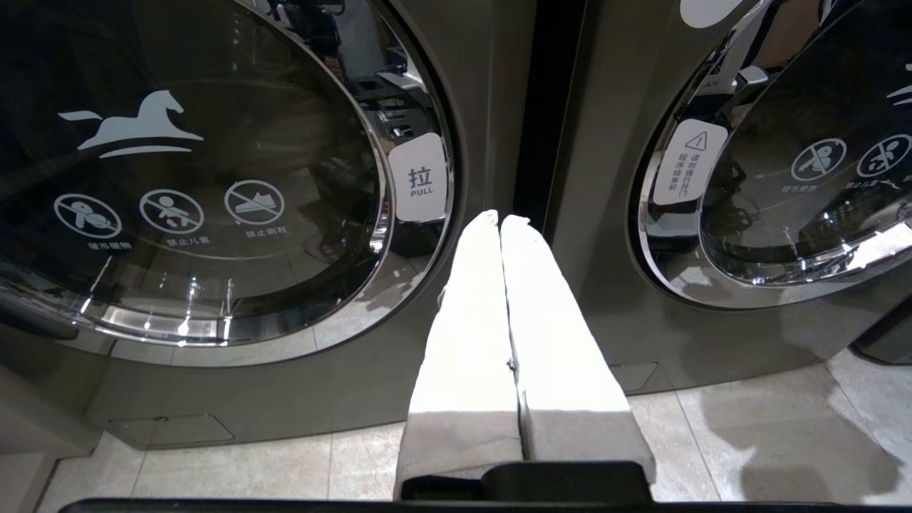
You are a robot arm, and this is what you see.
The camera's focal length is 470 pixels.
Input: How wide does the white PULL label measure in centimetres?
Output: 5.0 cm.
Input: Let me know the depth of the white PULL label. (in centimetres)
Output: 44.2 cm.
